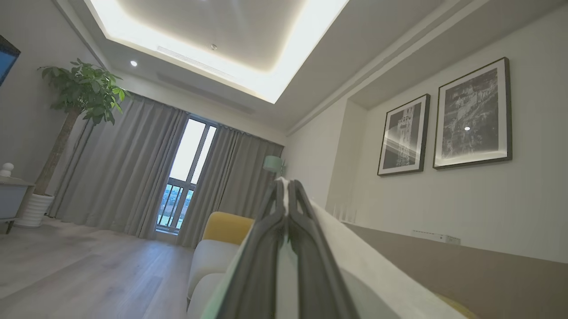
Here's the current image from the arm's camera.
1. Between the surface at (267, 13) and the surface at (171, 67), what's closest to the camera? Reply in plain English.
When the surface at (267, 13) and the surface at (171, 67) are compared by distance to the camera, the closer is the surface at (267, 13).
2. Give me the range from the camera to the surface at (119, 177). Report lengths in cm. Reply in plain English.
Looking through the camera, the surface at (119, 177) is about 309 centimetres away.
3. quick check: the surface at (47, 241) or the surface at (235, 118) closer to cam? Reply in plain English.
Measured from the camera, the closer of the surface at (47, 241) and the surface at (235, 118) is the surface at (47, 241).
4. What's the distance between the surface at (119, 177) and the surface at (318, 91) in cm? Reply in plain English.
Between the surface at (119, 177) and the surface at (318, 91), the distance is 305 centimetres.
